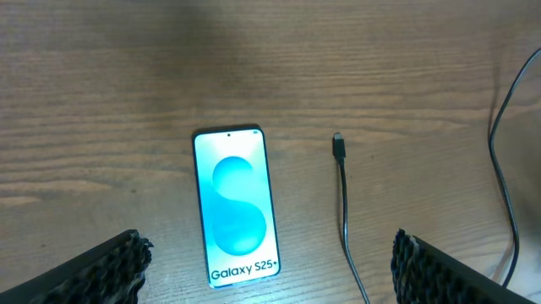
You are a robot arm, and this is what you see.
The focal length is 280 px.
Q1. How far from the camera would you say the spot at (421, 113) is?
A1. Depth: 0.358 m.

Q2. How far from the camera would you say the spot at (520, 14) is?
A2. Depth: 0.420 m.

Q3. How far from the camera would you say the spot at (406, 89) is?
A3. Depth: 0.356 m.

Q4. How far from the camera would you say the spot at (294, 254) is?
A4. Depth: 0.301 m.

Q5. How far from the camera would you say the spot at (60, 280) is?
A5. Depth: 0.063 m.

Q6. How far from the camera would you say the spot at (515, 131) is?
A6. Depth: 0.394 m.

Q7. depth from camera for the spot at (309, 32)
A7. Around 0.331 m.

